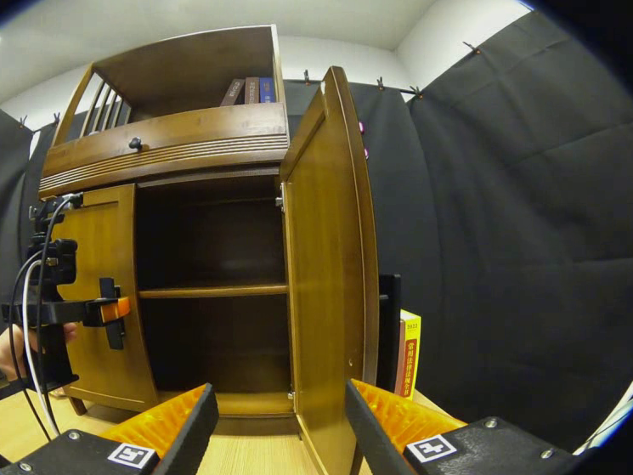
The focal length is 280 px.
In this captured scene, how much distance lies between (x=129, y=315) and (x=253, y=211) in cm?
47.6

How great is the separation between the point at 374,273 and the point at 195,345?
76.4 centimetres

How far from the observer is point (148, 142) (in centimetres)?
40.9

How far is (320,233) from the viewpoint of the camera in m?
0.243

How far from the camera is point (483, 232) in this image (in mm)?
842

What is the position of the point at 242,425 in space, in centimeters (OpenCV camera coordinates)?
(-15.0, 48.3, 46.3)

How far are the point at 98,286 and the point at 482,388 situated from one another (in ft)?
3.902

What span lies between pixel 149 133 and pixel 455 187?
1005mm

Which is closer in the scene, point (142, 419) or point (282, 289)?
point (142, 419)

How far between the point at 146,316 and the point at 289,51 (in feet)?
4.957

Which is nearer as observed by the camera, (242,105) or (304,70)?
(242,105)

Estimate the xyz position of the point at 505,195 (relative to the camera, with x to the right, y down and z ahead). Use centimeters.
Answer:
(64.6, -17.4, 75.6)

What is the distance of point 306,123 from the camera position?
0.243 m

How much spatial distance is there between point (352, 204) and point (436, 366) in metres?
1.075

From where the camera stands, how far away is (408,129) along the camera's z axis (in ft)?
3.536

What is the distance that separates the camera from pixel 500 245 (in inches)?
30.54

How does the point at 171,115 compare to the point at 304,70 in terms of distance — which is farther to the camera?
the point at 304,70

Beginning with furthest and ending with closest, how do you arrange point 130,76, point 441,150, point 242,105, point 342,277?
point 441,150 → point 130,76 → point 242,105 → point 342,277

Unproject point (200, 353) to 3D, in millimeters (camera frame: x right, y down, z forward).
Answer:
(-346, 398, 703)

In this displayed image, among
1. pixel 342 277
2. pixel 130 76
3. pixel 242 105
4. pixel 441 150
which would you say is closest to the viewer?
pixel 342 277

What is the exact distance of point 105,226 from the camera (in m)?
0.380

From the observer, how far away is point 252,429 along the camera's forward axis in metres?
0.448

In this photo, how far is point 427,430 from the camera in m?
0.079
